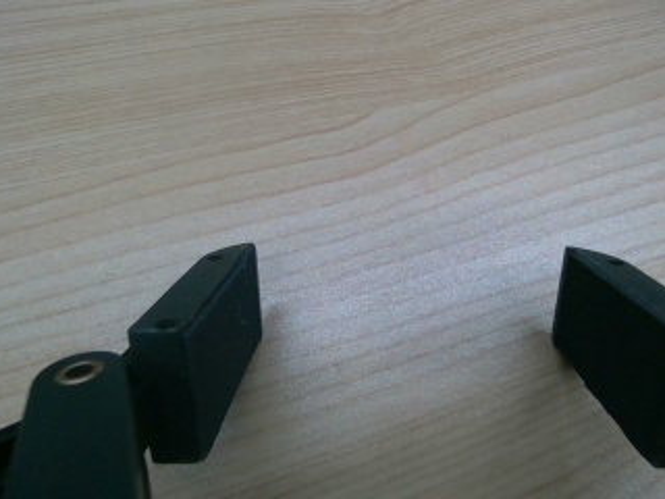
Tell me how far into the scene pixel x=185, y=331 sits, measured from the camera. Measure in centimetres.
It's 6.5 centimetres away.
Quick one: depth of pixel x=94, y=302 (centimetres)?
Close to 11.9 centimetres.
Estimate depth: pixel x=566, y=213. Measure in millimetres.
124 millimetres, roughly.
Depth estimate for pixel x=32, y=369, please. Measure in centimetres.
Looks like 11.1 centimetres.
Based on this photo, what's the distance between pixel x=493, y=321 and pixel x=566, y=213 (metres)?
Best guess: 0.041 metres.
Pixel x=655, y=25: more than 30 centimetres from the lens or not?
no
